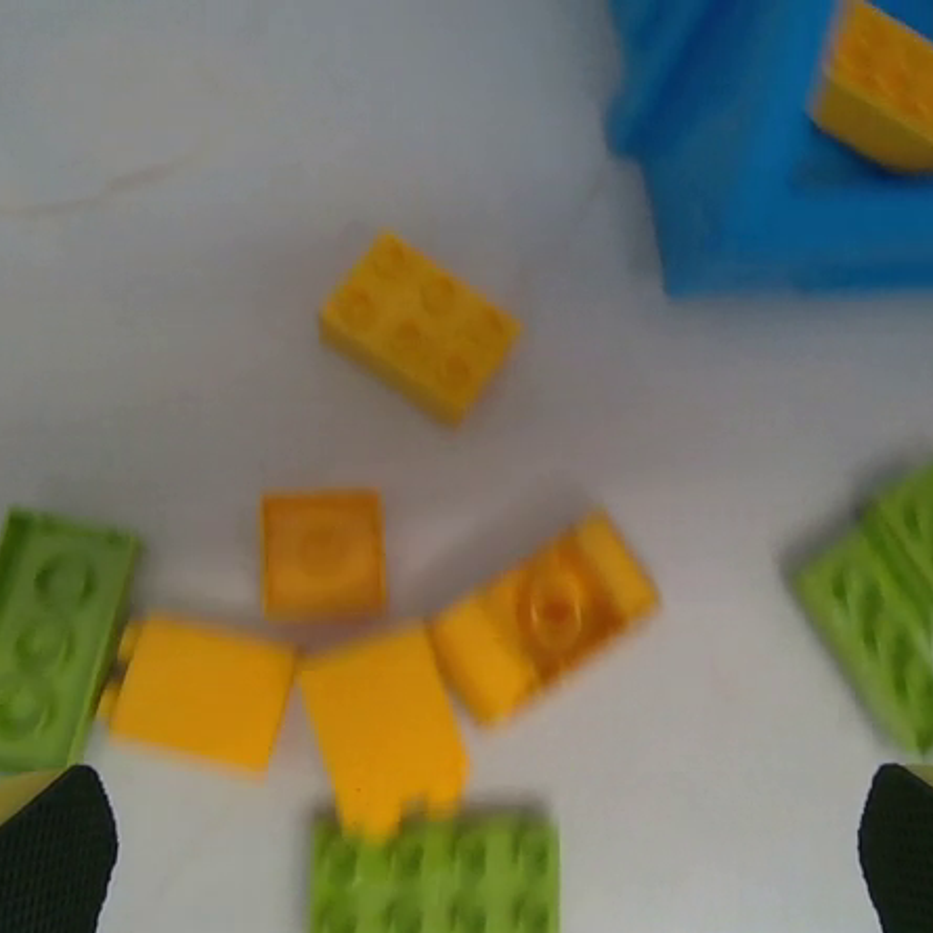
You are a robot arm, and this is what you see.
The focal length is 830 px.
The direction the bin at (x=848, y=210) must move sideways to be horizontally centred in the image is left.
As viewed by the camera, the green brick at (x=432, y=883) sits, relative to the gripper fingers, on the left.
